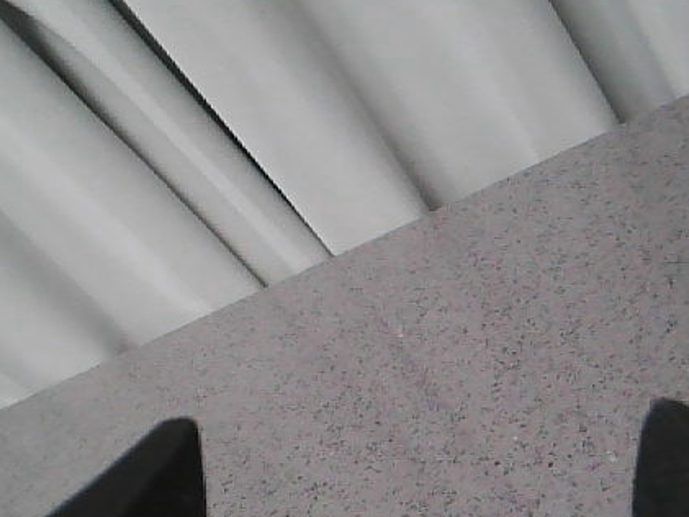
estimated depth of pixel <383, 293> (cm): 62
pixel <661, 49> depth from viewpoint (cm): 57
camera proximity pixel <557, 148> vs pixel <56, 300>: pixel <557, 148>
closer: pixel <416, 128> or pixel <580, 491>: pixel <580, 491>
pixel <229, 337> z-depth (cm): 72
